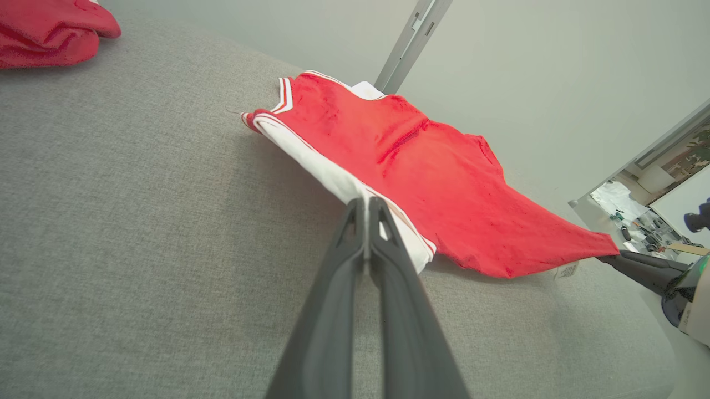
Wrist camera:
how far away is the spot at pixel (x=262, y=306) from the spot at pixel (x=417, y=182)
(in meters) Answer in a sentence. From the spot at pixel (x=417, y=182) to the spot at pixel (x=262, y=306) it is 0.230 meters.
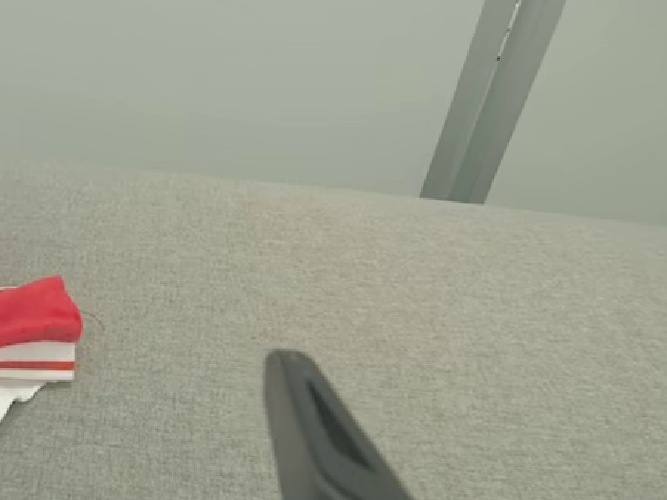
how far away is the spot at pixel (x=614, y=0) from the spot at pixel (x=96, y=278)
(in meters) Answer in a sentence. From the spot at pixel (x=96, y=278) to the spot at pixel (x=614, y=0) it is 0.650 meters.
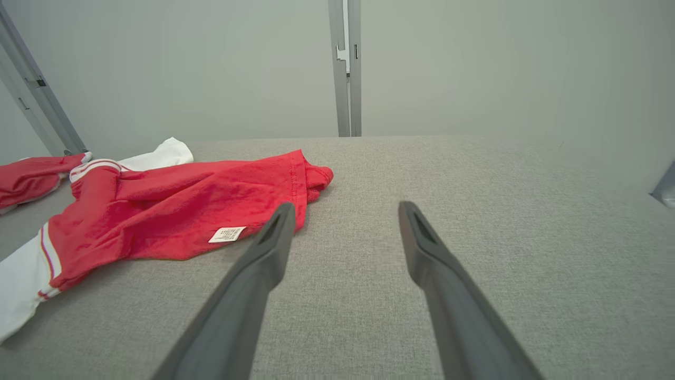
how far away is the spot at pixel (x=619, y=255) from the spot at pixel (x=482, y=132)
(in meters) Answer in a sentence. From the spot at pixel (x=482, y=132) to the spot at pixel (x=619, y=255) it is 0.607 meters.
